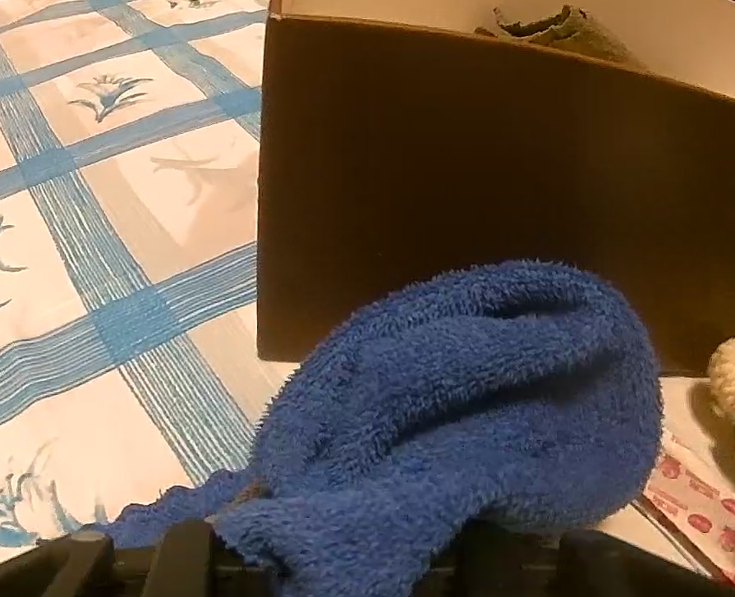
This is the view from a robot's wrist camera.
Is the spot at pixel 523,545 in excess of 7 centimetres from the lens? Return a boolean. true
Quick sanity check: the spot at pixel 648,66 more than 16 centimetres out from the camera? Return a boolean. true
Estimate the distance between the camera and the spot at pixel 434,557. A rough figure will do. Depth: 10 centimetres.
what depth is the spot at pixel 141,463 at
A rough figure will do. It's about 17 centimetres away.
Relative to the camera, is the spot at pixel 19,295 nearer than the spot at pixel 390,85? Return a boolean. false
